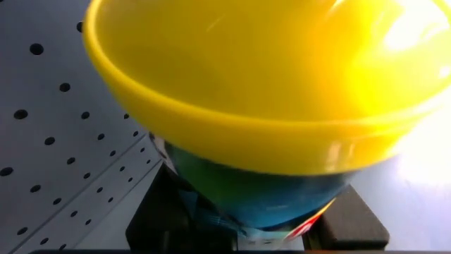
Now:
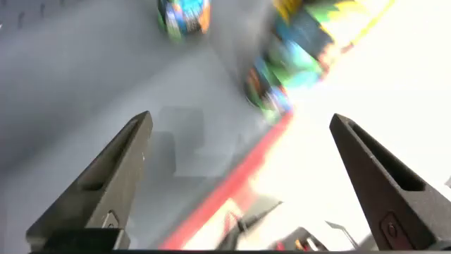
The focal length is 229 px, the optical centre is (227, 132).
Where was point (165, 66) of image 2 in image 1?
out of view
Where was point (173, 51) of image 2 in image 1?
out of view
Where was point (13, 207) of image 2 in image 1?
out of view
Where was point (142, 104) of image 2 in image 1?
out of view
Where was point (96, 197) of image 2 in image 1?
on the gripper
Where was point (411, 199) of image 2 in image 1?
on the gripper
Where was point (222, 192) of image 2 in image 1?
out of view
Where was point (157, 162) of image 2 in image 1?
out of view
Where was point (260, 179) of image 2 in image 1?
out of view
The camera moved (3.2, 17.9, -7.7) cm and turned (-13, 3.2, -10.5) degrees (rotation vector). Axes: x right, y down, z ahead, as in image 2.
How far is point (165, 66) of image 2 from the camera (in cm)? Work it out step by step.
Match in image 1: out of view, so can't triangulate
Depth ≈ 27.4 cm
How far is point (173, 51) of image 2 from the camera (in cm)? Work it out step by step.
Match in image 1: out of view, so can't triangulate
Depth ≈ 28.5 cm
